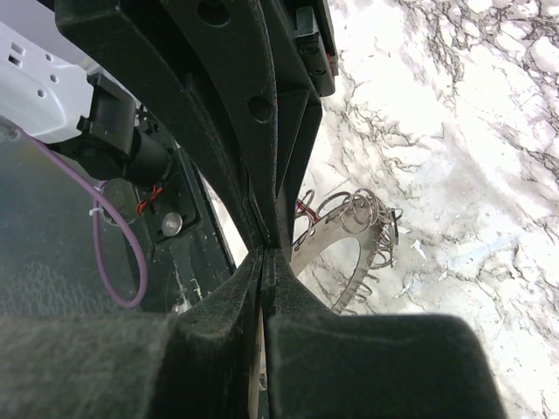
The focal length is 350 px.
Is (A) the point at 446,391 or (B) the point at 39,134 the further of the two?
(B) the point at 39,134

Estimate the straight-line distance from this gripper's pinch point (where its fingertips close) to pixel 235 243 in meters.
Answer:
0.242

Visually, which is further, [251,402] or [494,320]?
[494,320]

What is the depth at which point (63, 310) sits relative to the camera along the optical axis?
0.454 meters

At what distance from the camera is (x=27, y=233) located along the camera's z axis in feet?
1.711

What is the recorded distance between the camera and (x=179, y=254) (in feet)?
1.343

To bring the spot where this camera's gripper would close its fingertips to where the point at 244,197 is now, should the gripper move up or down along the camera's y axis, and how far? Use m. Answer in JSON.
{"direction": "up", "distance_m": 0.023}

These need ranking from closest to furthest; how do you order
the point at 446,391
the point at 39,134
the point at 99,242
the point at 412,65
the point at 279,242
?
the point at 446,391 → the point at 279,242 → the point at 39,134 → the point at 412,65 → the point at 99,242

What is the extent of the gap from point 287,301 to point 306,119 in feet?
0.333

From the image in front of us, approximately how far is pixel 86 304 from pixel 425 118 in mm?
462

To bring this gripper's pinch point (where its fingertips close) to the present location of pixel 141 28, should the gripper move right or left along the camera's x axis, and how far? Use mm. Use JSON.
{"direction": "left", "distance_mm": 26}

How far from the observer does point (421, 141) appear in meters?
0.338

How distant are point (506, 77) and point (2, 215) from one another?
0.724m

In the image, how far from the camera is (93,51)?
0.087 metres

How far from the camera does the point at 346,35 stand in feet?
1.323

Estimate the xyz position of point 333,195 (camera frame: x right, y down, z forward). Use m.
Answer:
(0.053, -0.016, 0.353)

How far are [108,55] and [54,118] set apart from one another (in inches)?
9.88

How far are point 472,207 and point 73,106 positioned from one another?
0.362 metres

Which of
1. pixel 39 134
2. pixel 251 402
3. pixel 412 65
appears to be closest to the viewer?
pixel 251 402

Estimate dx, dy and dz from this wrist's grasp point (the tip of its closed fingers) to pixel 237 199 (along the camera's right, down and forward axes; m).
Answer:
(-0.010, -0.023, -0.019)

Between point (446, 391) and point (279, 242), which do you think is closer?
point (446, 391)

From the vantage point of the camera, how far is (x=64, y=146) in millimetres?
326

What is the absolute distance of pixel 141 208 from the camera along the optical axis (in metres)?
0.443

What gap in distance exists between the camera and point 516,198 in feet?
0.967

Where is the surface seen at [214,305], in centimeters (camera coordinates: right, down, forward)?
(-1.6, 2.3, 8.5)

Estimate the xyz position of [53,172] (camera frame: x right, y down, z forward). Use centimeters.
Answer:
(-35.8, -6.1, 53.6)
